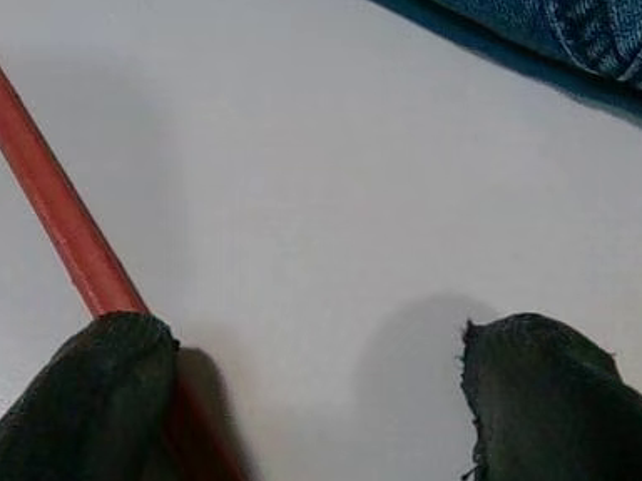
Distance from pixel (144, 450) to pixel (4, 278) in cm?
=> approx. 5.1 cm
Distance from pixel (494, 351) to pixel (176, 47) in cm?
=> approx. 10.0 cm
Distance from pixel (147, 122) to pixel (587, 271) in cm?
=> approx. 8.9 cm
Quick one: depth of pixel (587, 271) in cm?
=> approx. 12.4 cm
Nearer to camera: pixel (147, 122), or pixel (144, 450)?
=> pixel (144, 450)
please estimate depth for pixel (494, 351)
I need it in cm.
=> approx. 9.3 cm
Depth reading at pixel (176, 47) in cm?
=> approx. 15.1 cm
